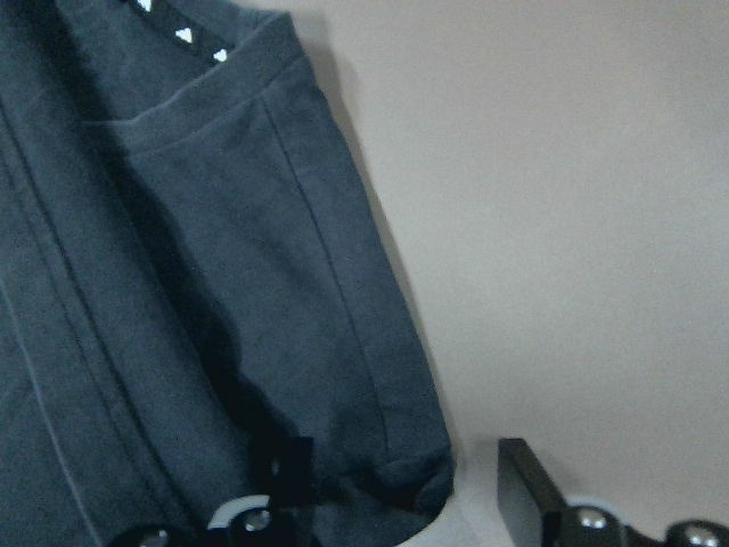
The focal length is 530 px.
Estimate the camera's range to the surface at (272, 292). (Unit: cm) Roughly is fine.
18 cm
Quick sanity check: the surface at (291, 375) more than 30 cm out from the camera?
no
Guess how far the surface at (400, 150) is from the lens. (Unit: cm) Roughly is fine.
18 cm
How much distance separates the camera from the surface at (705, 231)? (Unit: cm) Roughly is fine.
15 cm
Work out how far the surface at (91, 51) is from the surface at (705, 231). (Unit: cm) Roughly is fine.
22 cm
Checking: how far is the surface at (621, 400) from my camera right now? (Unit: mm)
152 mm
